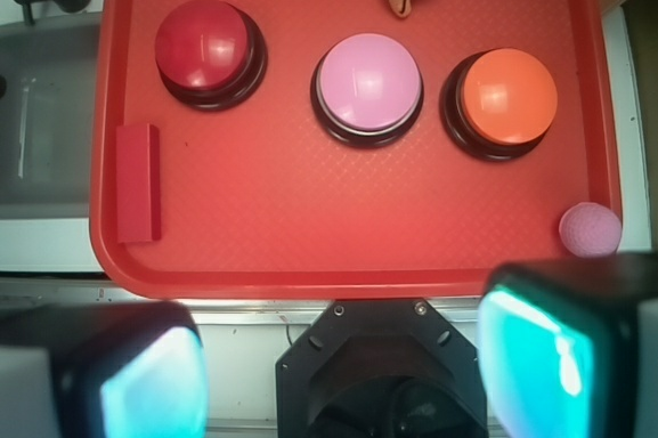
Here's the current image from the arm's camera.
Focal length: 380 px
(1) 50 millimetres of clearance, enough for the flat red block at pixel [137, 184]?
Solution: Yes
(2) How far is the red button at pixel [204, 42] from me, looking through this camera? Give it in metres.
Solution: 0.263 metres
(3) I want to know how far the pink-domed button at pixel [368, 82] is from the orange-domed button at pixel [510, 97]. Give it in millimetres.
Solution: 101 millimetres
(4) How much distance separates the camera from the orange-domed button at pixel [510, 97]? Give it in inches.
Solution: 10.3 inches
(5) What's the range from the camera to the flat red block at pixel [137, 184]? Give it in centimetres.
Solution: 27.6 centimetres
